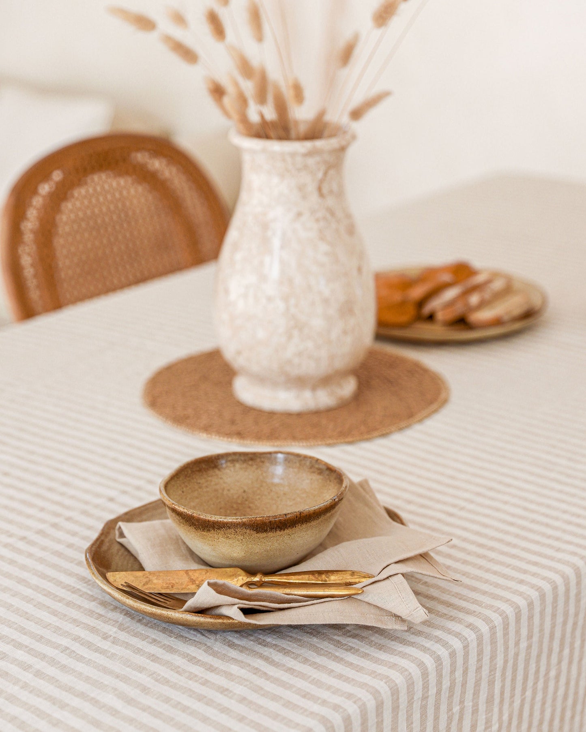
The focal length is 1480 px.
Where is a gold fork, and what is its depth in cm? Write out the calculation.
Location: (286, 591)
Opposite edges: (128, 593), (361, 591)
Apparent size = √((361 - 128)² + (593 - 591)²) = 233 px
True size ≈ 18.7 cm
Distance from the camera = focal length × true size / apparent size = 1480 × 18.7 / 233 = 118.8 cm
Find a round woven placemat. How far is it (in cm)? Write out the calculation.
Location: (242, 424)
Opposite edges: (146, 403), (447, 398)
Apparent size = √((447 - 146)² + (403 - 398)²) = 301 px
True size ≈ 33.7 cm
Distance from the camera = focal length × true size / apparent size = 1480 × 33.7 / 301 = 165.7 cm
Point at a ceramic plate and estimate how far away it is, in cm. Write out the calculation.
Location: (127, 562)
Opposite edges: (86, 553), (270, 626)
Apparent size = √((270 - 86)² + (626 - 553)²) = 198 px
True size ≈ 16.8 cm
Distance from the camera = focal length × true size / apparent size = 1480 × 16.8 / 198 = 125.6 cm
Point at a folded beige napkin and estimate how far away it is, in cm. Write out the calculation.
Location: (335, 551)
Opposite edges: (145, 568), (444, 571)
Apparent size = √((444 - 145)² + (571 - 568)²) = 299 px
True size ≈ 24.6 cm
Distance from the camera = focal length × true size / apparent size = 1480 × 24.6 / 299 = 121.8 cm
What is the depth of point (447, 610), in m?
1.21
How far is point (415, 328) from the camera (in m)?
1.87
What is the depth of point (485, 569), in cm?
127.6
